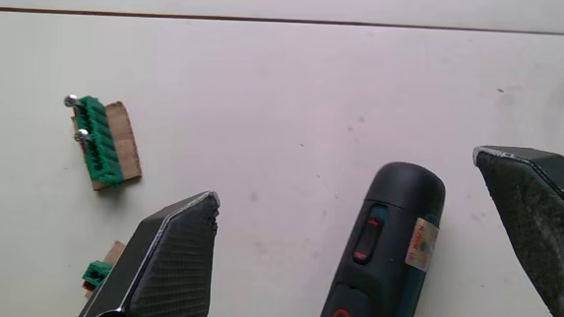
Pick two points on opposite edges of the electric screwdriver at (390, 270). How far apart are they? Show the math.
Real size ≈ 3.3 cm
Edges: (343, 254), (422, 282)
Apparent size = √((422 - 343)² + (282 - 254)²) = 84 px
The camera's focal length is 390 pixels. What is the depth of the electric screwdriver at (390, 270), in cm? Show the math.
Depth = focal length · real size / apparent size = 390 · 3.3 / 84 = 15.3 cm
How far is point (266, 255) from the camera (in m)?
0.18
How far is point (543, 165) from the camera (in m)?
0.08
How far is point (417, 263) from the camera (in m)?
0.15
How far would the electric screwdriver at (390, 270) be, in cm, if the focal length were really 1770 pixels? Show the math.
Depth = focal length · real size / apparent size = 1770 · 3.3 / 84 = 69.5 cm
